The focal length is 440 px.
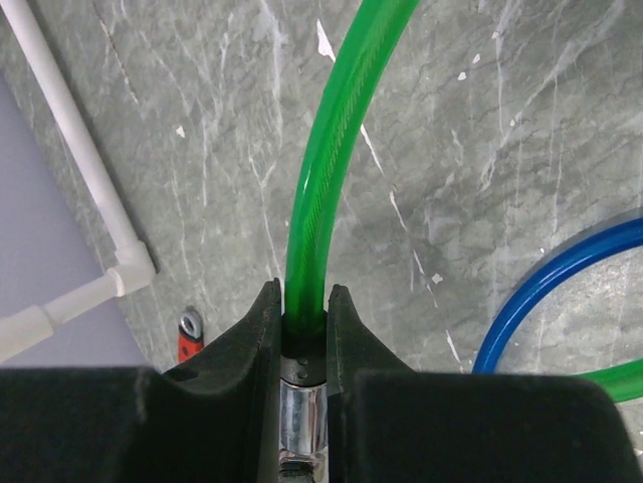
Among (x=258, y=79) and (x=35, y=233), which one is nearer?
(x=258, y=79)

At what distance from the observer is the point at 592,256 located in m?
0.207

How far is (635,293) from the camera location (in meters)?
0.210

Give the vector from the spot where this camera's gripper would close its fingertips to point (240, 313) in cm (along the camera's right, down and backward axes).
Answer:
(-7.7, 5.4, -28.7)

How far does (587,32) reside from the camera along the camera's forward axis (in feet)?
0.609

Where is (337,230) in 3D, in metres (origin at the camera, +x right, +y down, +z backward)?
(0.011, -0.008, -0.317)

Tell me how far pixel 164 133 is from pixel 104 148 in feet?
0.405

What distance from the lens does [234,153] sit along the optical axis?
357mm

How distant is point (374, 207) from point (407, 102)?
72 millimetres

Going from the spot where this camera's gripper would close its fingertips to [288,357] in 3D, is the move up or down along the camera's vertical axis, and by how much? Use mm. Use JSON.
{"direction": "down", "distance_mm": 18}

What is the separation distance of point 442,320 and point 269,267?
0.158 meters

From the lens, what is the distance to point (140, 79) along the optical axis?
401 mm

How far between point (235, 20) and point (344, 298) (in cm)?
25.7

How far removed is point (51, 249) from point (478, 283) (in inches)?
23.02

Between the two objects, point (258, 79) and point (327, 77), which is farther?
point (258, 79)

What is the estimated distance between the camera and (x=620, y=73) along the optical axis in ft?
0.602

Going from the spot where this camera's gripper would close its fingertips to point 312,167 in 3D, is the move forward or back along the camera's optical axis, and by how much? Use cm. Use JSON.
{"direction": "back", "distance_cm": 3.4}

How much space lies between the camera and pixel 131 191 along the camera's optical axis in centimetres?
48.5

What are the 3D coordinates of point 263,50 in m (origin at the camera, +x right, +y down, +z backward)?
(-0.040, -0.131, -0.299)

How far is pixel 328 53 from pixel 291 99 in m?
0.043

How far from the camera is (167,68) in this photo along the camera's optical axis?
370 mm

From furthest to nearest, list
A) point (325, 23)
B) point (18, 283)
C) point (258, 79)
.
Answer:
1. point (18, 283)
2. point (258, 79)
3. point (325, 23)

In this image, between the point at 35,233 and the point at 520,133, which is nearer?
the point at 520,133

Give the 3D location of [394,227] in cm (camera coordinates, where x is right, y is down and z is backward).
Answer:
(4.8, -0.9, -28.5)

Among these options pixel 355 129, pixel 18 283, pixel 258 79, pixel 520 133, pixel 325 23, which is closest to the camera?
pixel 355 129

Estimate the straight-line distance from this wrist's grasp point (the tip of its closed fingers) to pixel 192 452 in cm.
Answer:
10.1

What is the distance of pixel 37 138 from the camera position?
1.956ft
